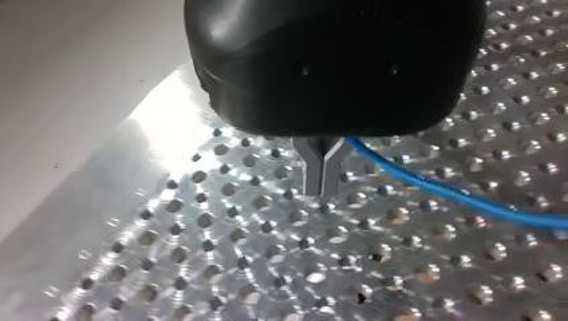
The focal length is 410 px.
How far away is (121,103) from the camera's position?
262mm

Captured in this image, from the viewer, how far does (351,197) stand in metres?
0.192

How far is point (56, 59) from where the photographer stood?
1.005 feet

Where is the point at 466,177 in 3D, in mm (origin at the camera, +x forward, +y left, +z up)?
(188, -82, -2)

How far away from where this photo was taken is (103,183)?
221mm

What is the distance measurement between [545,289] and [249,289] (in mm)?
115

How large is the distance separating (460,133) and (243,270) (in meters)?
0.125

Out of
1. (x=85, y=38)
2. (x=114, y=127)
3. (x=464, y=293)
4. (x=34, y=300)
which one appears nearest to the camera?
(x=464, y=293)

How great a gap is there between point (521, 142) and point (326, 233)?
10.4 centimetres

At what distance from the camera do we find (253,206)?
197 millimetres

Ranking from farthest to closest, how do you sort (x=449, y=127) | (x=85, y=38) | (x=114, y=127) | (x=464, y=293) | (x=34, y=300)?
(x=85, y=38) → (x=114, y=127) → (x=449, y=127) → (x=34, y=300) → (x=464, y=293)

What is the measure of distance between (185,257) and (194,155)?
6.1cm

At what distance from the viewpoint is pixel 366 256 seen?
0.567 feet

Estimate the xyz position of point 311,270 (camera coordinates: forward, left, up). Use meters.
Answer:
(0.172, -0.010, -0.041)

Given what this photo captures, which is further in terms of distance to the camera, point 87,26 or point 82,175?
point 87,26

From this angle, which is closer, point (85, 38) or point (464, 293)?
point (464, 293)

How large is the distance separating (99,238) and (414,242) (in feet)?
0.486

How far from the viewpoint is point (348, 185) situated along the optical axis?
196 mm

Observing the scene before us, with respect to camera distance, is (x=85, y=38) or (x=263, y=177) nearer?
(x=263, y=177)

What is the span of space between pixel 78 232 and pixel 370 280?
0.473 feet

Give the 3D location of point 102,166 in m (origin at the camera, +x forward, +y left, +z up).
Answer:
(0.230, 0.105, 0.004)

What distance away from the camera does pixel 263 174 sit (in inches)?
8.19

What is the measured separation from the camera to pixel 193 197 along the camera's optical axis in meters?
0.206
